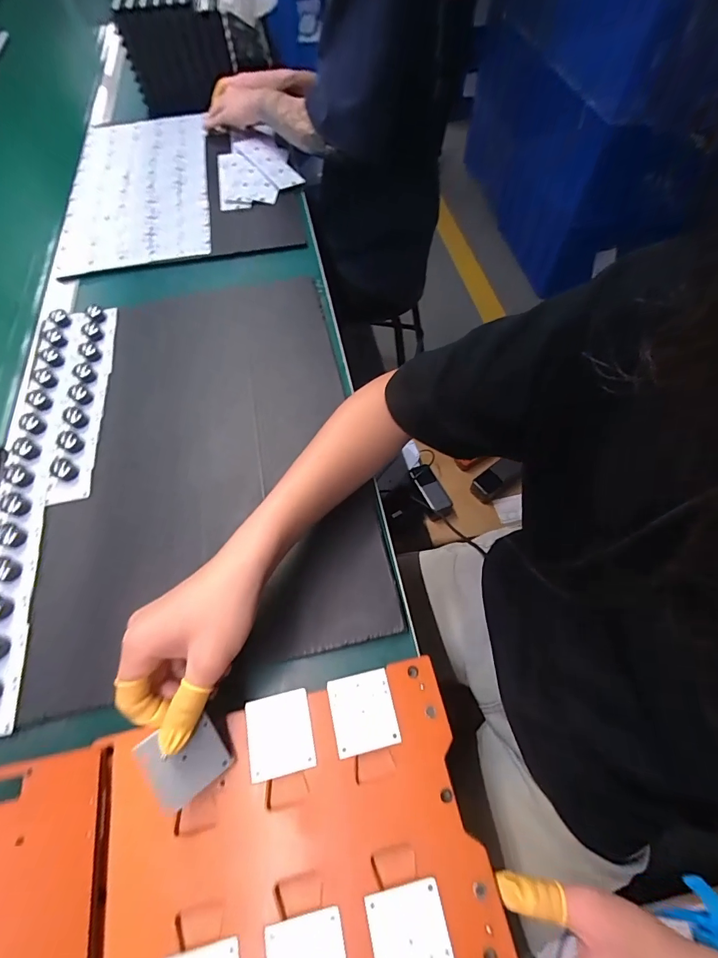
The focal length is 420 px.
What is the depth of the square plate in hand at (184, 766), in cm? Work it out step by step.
Edges: (148, 782), (222, 740)
Real size ≈ 5.4 cm
Size in the image = √((222 − 148)² + (782 − 740)²) = 85 px
Depth = focal length × real size ÷ size in the image = 420 × 5.4 ÷ 85 = 26.7 cm
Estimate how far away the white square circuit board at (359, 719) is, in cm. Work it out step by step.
Edges: (352, 675), (371, 752)
Real size ≈ 5.7 cm
Size in the image = √((371 − 352)² + (752 − 675)²) = 79 px
Depth = focal length × real size ÷ size in the image = 420 × 5.7 ÷ 79 = 30.3 cm
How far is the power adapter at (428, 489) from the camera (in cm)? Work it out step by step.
Edges: (416, 466), (446, 515)
Real size ≈ 13.9 cm
Size in the image = √((446 − 416)² + (515 − 466)²) = 57 px
Depth = focal length × real size ÷ size in the image = 420 × 13.9 ÷ 57 = 102.4 cm
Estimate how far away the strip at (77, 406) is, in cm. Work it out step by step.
Edges: (93, 307), (63, 503)
Real size ≈ 23.0 cm
Size in the image = √((93 − 63)² + (503 − 307)²) = 198 px
Depth = focal length × real size ÷ size in the image = 420 × 23.0 ÷ 198 = 48.8 cm
